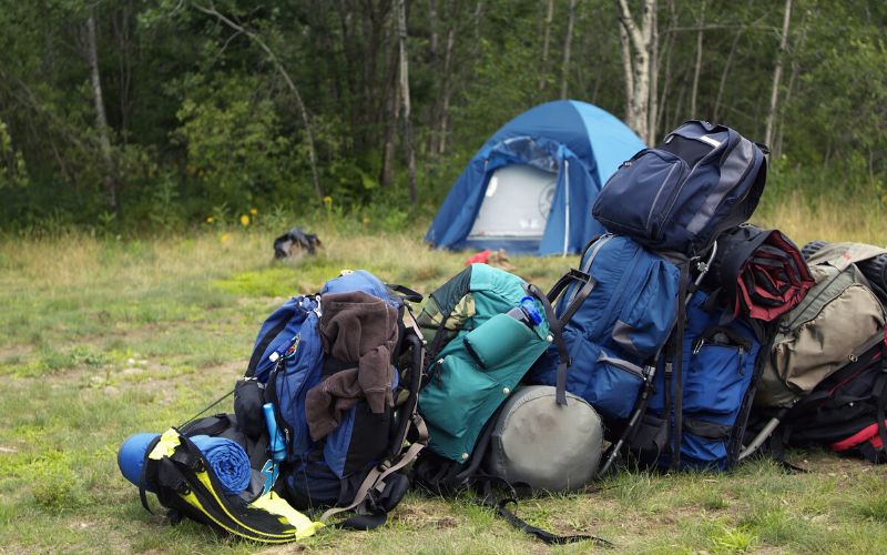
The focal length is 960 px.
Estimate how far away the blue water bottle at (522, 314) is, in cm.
407.8
